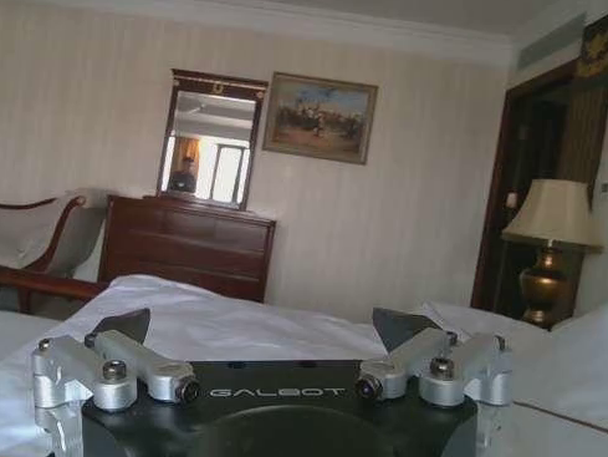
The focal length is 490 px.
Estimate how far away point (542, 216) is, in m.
2.264
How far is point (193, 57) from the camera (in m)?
3.671
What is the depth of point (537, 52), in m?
3.165
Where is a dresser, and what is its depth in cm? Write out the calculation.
Pixel: (187, 249)
Endpoints: (104, 235), (270, 254)
Apparent size = sqrt((270 - 104)^2 + (254 - 235)^2) = 167 px
Real size ≈ 110.2 cm
Distance = focal length * real size / apparent size = 490 * 110.2 / 167 = 323.3 cm
